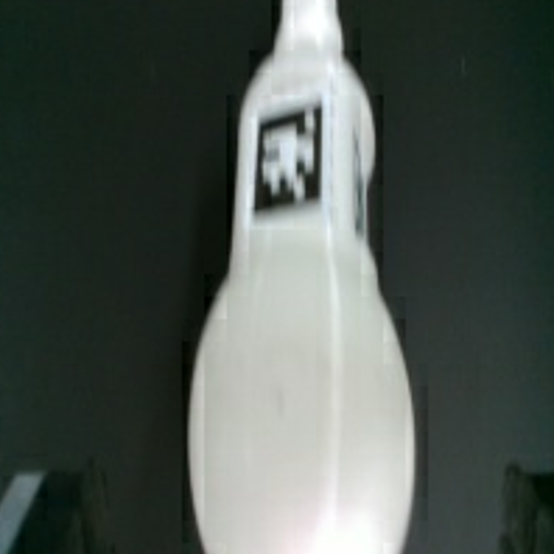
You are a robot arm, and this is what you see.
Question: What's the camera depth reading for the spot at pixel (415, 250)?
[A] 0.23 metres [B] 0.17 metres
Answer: [B]

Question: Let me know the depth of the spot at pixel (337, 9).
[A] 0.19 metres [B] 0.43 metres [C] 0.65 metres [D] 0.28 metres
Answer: [A]

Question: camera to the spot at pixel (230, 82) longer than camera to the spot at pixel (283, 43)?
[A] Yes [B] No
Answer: [A]

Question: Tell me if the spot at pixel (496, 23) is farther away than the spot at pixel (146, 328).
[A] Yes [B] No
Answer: [A]

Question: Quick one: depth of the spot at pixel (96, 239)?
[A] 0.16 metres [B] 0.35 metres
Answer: [A]

